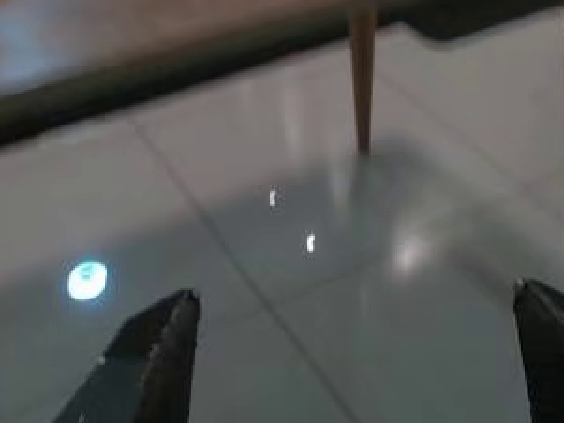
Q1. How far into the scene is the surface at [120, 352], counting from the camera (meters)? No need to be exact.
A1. 0.09 m

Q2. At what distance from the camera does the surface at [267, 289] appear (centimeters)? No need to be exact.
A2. 116 cm

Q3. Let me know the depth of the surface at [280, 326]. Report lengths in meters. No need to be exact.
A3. 1.11 m

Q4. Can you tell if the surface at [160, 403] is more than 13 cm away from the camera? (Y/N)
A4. N

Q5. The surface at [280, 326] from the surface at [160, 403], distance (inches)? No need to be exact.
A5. 41 in

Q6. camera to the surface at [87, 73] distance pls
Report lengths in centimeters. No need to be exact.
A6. 37 cm

